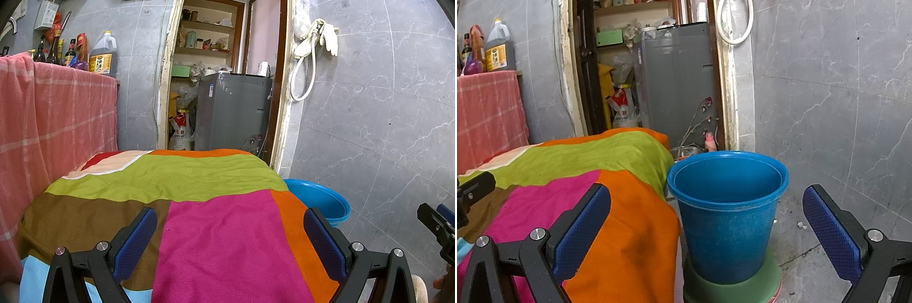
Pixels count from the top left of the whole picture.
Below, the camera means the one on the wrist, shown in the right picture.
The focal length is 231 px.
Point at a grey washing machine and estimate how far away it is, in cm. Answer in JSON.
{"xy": [676, 74], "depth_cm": 134.8}
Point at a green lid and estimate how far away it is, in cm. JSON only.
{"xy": [731, 287], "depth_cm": 46.0}
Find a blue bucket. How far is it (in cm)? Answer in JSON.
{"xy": [728, 217], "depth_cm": 37.7}
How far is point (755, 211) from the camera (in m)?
0.383
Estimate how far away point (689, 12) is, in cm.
196.8
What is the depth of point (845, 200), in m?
0.604
